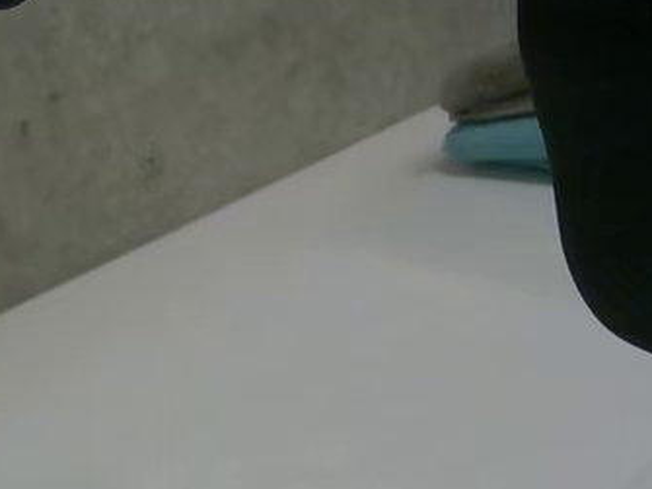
Query: Depth estimate for the teal cloth at x=499, y=145, please. No need to be exact.
Result: Approximately 26 inches.
Query: Compute the norm of the vector from the teal cloth at x=499, y=145 to the spot at x=139, y=63. No need to be exact.
Result: ~14 inches
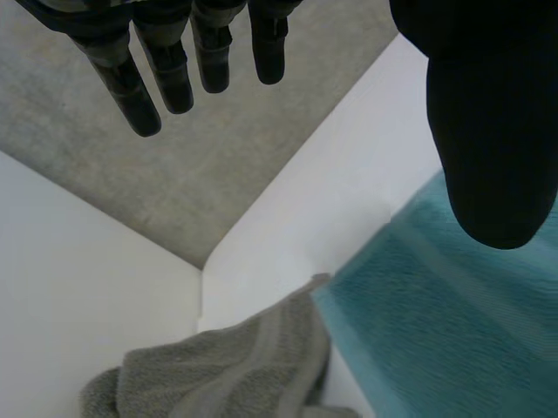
Query: Depth estimate for the grey towel at x=227, y=370, please. No need to be exact.
Result: Approximately 12 inches.
Query: Compute the norm of the vector from the spot at x=437, y=315 to the grey towel at x=227, y=370. No need to be exact.
Result: ~7 inches
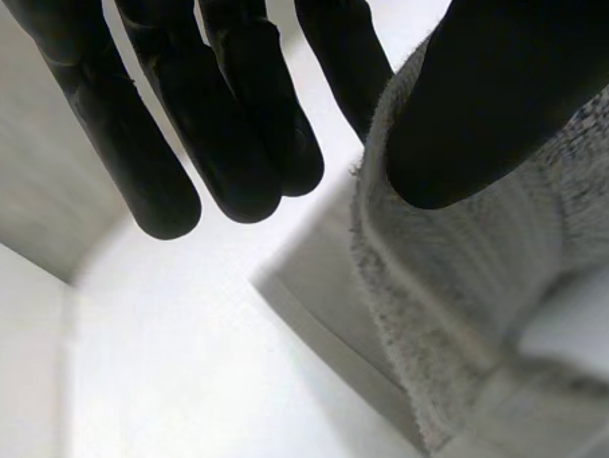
Query: Depth estimate for the spot at x=43, y=423, please. No need to be exact.
Result: Approximately 19 inches.
Query: Compute the norm of the vector from the spot at x=377, y=398 to the spot at x=50, y=265. No need to be exact.
Result: ~24 inches
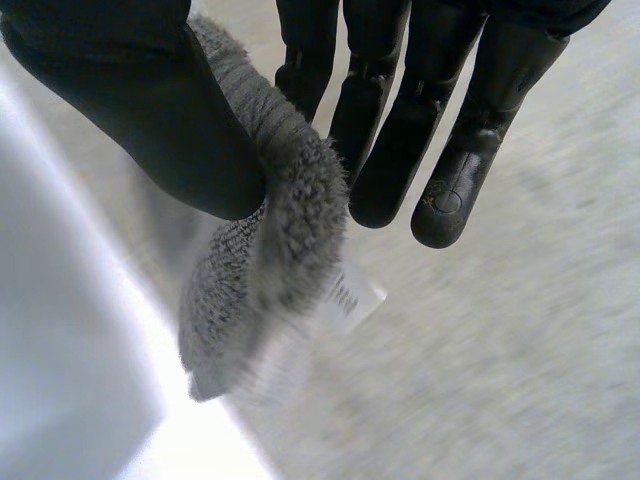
Query: Depth estimate for the spot at x=550, y=362, please. No need to be exact.
Result: Approximately 21 inches.
Query: Compute the norm of the vector from the spot at x=563, y=463 to the spot at x=550, y=362. No need to be exact.
Result: ~5 inches
